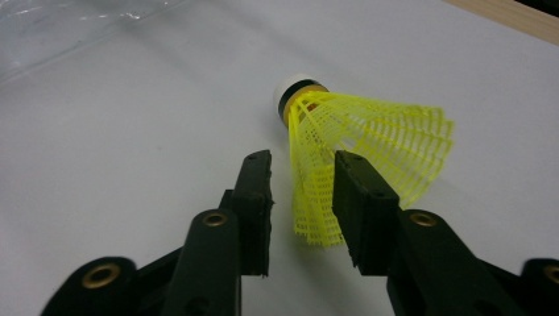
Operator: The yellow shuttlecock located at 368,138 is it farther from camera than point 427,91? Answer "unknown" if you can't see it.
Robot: no
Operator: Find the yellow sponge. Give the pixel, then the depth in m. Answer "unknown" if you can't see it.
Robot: unknown
